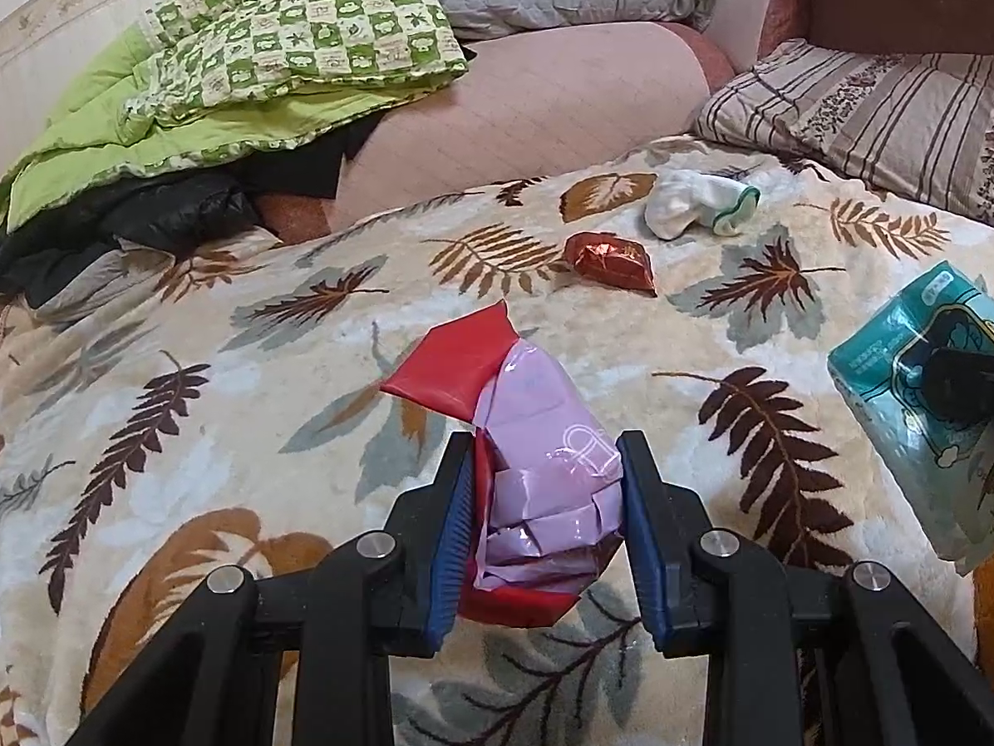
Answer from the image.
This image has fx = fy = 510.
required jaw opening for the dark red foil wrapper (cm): 3.8
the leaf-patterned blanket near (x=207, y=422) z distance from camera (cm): 27.4
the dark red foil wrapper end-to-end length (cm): 6.6
